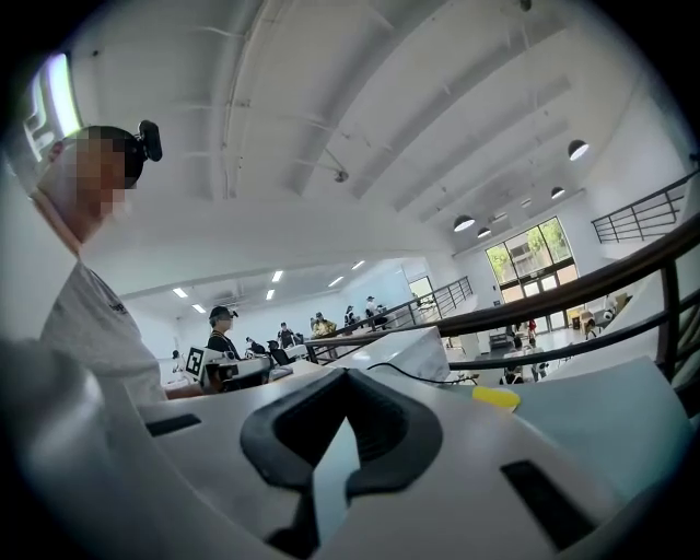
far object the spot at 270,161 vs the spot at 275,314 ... The spot at 275,314
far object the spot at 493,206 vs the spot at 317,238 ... The spot at 493,206
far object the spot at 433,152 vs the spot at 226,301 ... The spot at 226,301
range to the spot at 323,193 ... 3.1 m
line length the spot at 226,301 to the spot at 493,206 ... 10.2 m
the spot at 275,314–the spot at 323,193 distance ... 4.8 m
